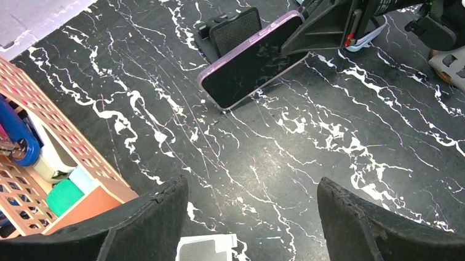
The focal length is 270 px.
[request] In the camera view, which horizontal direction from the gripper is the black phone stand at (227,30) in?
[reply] Left.
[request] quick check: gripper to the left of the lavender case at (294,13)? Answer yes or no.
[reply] Yes.
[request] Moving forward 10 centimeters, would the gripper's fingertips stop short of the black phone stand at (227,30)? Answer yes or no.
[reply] Yes.
